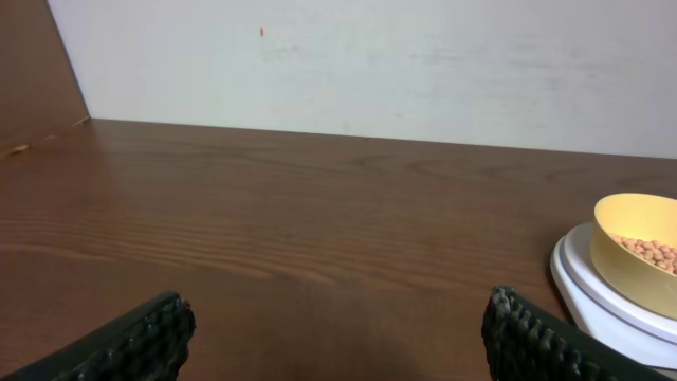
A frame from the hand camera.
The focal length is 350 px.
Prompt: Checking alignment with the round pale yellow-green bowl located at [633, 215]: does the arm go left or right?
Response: Right, as far as I can tell.

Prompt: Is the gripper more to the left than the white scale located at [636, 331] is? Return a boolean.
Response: True

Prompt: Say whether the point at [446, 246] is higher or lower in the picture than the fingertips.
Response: The point at [446, 246] is higher in the picture.

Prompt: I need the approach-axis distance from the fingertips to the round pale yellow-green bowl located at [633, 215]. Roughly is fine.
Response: About 20 cm, forward only.

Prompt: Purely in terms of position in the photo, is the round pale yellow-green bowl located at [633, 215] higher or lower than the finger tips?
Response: The round pale yellow-green bowl located at [633, 215] is higher in the photo.

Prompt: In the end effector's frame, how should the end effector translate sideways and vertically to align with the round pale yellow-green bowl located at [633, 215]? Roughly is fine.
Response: You'd move 27 cm right and 8 cm down.

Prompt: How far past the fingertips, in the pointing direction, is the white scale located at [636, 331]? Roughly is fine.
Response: 11 cm or so.

